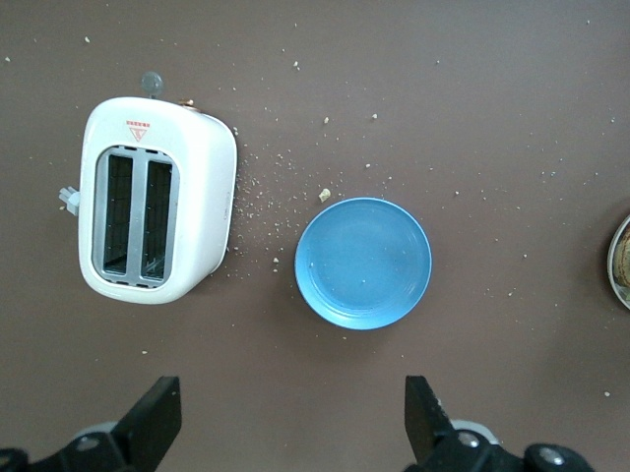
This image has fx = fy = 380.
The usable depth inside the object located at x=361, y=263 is 0.019 m.
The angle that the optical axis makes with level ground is 80°.
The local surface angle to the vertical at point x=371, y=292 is 87°.
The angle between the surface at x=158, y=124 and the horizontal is 4°.
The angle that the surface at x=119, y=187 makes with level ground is 71°.
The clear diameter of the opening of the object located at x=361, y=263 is 0.185 m.
